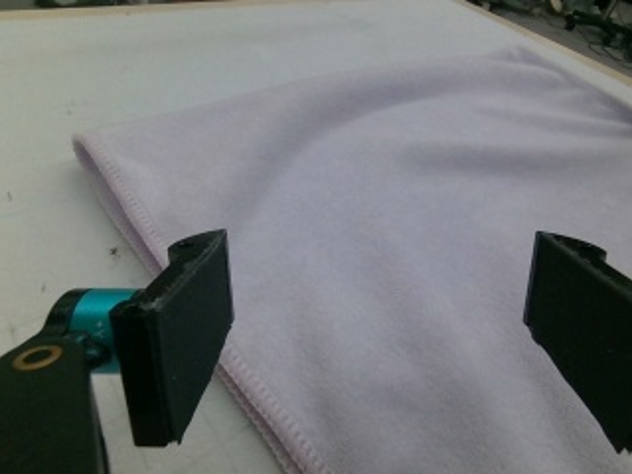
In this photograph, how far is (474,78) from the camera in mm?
331

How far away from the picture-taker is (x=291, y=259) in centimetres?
18.4

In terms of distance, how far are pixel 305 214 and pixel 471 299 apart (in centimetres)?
8.5

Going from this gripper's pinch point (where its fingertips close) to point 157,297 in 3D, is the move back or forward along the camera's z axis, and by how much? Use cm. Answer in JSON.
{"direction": "back", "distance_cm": 4.1}

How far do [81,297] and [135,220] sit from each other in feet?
0.339

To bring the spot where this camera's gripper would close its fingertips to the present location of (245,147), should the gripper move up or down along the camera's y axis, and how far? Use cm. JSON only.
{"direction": "up", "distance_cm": 5.3}

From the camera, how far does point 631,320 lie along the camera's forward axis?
0.223 ft

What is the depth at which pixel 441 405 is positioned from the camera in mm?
146

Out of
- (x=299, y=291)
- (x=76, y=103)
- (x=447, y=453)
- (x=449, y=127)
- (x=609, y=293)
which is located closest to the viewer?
(x=609, y=293)

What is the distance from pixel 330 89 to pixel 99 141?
0.136m

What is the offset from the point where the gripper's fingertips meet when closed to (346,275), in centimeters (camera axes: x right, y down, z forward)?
(-0.3, 1.0, 7.0)

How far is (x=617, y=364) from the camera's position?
70 millimetres

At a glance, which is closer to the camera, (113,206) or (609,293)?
(609,293)

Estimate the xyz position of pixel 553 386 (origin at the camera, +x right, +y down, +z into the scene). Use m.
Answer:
(0.090, 0.057, 0.157)

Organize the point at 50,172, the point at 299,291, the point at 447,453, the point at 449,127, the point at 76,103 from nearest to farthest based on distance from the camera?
the point at 447,453, the point at 299,291, the point at 50,172, the point at 76,103, the point at 449,127

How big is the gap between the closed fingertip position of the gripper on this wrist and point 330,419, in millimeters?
60

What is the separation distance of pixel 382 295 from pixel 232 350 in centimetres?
6.5

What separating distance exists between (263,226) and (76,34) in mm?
228

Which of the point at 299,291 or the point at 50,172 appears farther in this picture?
the point at 50,172

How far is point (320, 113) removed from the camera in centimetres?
25.5

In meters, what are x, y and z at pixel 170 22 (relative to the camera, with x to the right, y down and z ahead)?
(-0.115, -0.171, 0.344)

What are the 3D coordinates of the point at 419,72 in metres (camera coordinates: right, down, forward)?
(0.076, -0.121, 0.310)

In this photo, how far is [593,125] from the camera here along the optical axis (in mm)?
319

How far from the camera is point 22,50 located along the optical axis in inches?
10.96

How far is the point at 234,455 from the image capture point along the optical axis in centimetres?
12.7

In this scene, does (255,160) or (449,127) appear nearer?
(255,160)

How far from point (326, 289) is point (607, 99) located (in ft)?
1.116
